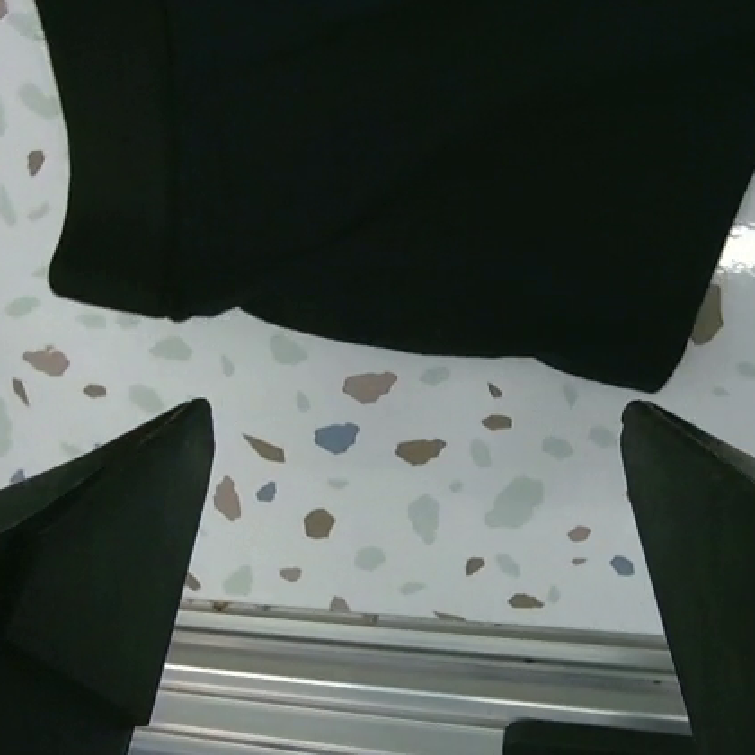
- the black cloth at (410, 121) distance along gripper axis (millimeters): 102
